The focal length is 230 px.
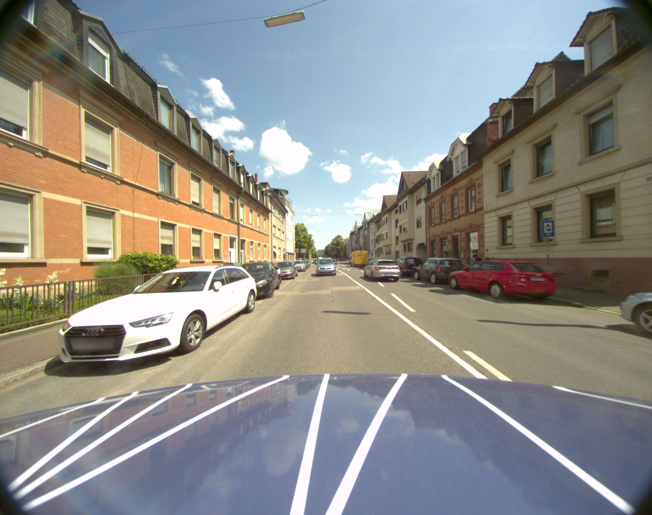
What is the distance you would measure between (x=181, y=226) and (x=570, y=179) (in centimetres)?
1874

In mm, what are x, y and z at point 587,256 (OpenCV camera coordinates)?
(10464, -152, 9215)

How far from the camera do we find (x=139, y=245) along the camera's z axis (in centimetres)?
995

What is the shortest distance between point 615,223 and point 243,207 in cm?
2274

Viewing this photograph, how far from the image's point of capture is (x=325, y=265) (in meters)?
20.0

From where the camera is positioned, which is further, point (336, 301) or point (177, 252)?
point (177, 252)

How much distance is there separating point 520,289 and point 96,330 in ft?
34.9

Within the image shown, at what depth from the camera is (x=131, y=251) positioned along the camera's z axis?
9597mm

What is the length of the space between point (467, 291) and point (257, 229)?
20576mm

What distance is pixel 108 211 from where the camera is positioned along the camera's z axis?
28.2 ft

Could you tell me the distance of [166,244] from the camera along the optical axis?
38.5 feet

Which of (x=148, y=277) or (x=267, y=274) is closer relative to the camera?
(x=148, y=277)

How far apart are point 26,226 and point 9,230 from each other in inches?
14.7

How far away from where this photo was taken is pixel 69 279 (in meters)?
7.33

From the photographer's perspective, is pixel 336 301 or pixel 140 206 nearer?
pixel 336 301

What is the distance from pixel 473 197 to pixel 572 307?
12.1 metres

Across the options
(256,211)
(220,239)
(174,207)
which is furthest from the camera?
(256,211)

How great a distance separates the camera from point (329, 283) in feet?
48.2

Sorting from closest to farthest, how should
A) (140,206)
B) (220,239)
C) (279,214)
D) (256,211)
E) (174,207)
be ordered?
(140,206), (174,207), (220,239), (256,211), (279,214)

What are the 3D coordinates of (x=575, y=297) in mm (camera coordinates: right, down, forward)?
(9642, 1464, 8899)

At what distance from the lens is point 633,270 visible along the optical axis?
25.6 feet

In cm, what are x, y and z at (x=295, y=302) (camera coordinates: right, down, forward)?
(-122, 163, 889)

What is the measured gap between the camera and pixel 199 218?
46.9 feet
